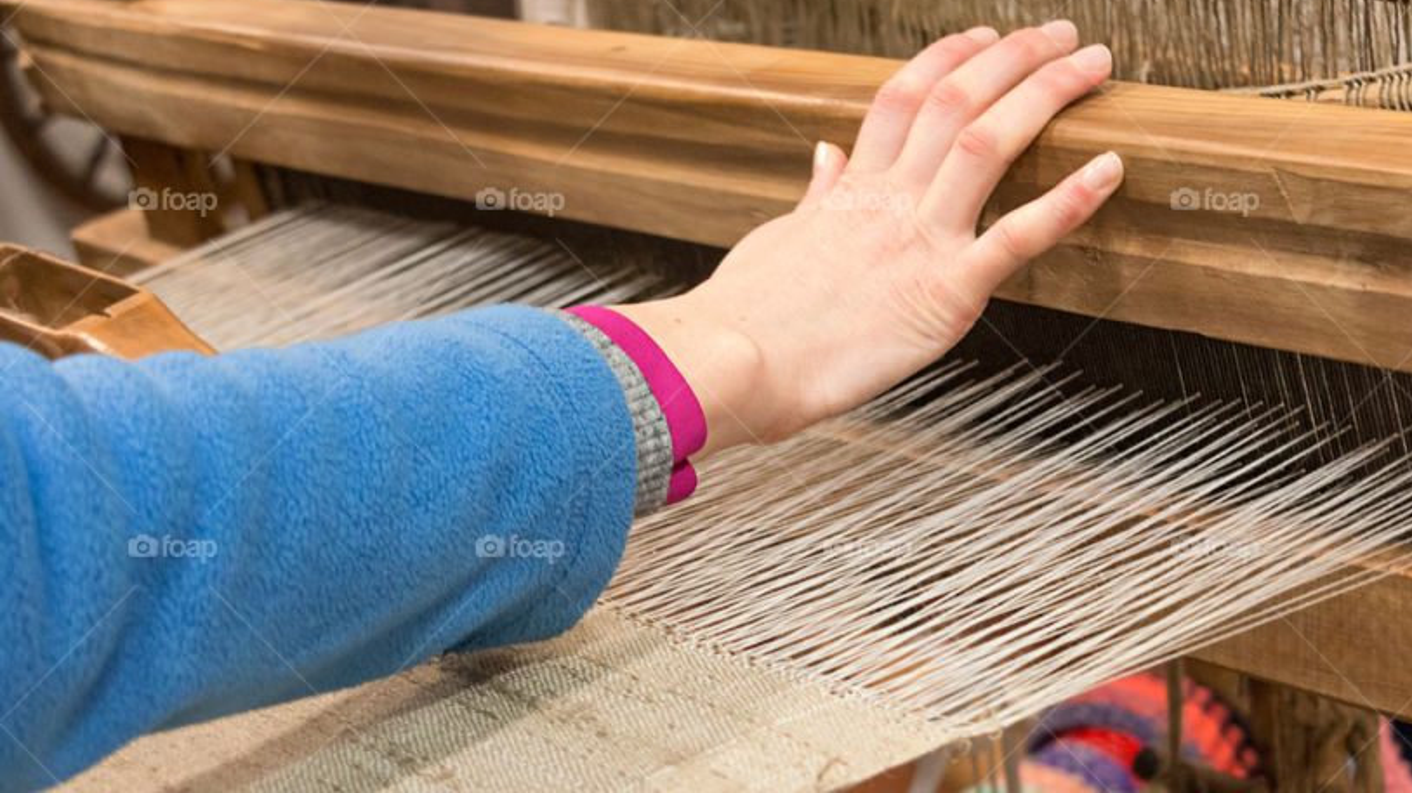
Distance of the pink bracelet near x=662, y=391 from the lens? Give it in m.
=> 0.929 meters
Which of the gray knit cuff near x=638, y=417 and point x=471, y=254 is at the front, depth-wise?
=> the gray knit cuff near x=638, y=417
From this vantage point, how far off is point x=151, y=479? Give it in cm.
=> 81.3 centimeters
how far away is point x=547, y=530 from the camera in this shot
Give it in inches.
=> 35.4 inches
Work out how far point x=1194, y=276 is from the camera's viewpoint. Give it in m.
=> 0.980 meters
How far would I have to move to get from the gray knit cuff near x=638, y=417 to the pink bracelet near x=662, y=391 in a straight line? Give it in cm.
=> 1.5 centimeters
